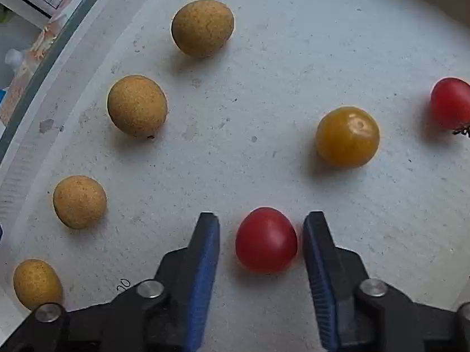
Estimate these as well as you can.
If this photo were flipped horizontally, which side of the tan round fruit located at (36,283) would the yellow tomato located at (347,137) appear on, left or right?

Left.

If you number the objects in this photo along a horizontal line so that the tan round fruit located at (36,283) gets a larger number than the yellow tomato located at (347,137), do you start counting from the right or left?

Right.

